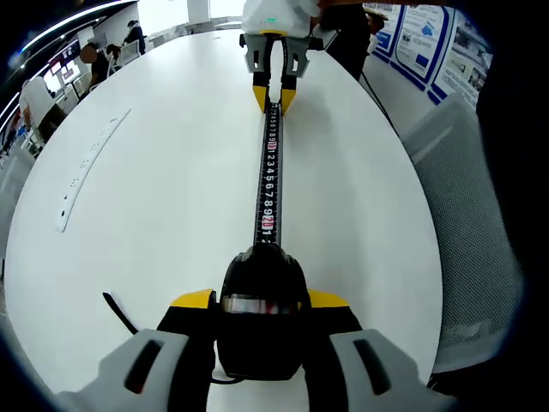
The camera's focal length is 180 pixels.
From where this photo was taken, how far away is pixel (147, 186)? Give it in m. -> 0.183 m
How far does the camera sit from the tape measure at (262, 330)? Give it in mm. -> 66 mm
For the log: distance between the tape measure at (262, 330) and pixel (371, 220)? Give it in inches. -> 6.9 in
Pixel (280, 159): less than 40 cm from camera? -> yep
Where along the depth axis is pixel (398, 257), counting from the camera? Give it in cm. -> 16.6 cm
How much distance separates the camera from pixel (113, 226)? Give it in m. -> 0.156 m
